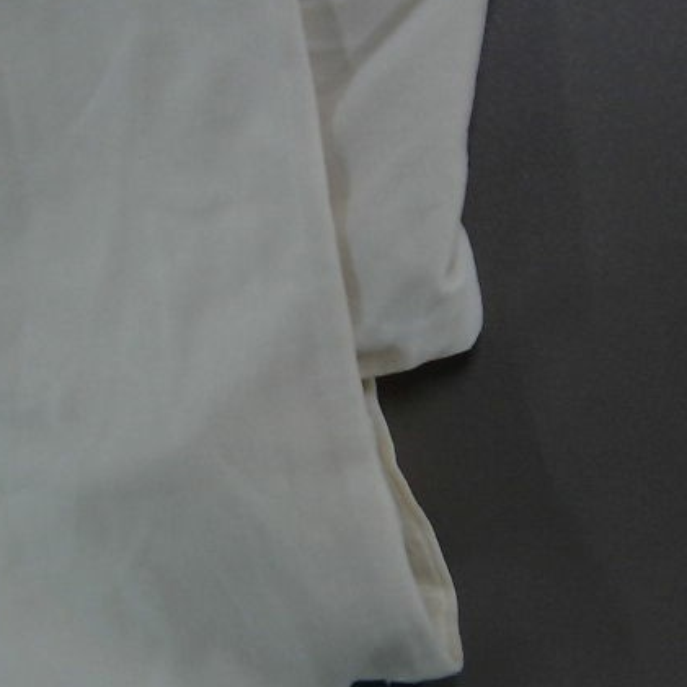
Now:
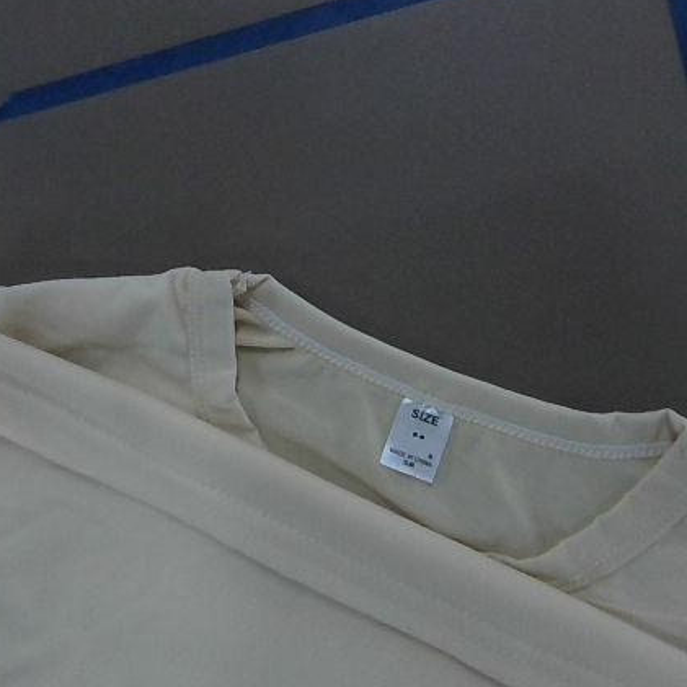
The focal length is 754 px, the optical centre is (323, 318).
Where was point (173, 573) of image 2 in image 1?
out of view
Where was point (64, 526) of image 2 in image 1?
out of view
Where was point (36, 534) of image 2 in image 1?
out of view
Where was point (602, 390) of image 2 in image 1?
out of view
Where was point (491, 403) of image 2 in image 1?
out of view
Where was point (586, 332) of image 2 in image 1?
out of view
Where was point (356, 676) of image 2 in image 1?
out of view
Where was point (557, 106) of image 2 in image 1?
out of view
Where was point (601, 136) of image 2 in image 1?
out of view
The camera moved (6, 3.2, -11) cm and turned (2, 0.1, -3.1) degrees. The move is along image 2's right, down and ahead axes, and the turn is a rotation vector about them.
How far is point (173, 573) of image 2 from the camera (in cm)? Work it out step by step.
Same point in image 1: out of view, so can't triangulate
Estimated depth ≈ 29.0 cm
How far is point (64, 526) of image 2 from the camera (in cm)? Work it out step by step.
Same point in image 1: out of view, so can't triangulate
Estimated depth ≈ 29.2 cm
